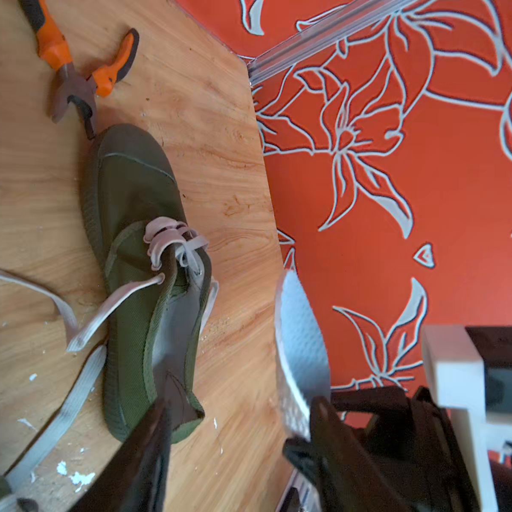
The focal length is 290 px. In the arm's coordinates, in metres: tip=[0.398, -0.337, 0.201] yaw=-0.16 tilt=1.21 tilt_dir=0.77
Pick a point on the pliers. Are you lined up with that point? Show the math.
Pliers: pixel (77, 84)
Going straight down, the gripper lands at: (3, 391)
Gap right in the image ≈ -0.013 m (measured parallel to the ground, though from here the point appears right of the landing spot)
Gap up in the image ≈ 0.224 m
Image right, in the arm's axes = (cos(yaw), sin(yaw)) = (cos(-0.16), sin(-0.16)) = (0.987, -0.159)
Image up, in the arm's axes = (-sin(yaw), cos(yaw)) = (0.159, 0.987)
Move = gap right × image right + gap up × image up = -0.013 × (0.987, -0.159) + 0.224 × (0.159, 0.987) = (0.023, 0.223) m
Target = tip + move = (0.398, -0.337) + (0.023, 0.223) = (0.421, -0.114) m
Distance to move = √(0.023² + 0.223²) = 0.224 m
Lined up (within 0.02 m)? 0.224 ≥ 0.02, so no
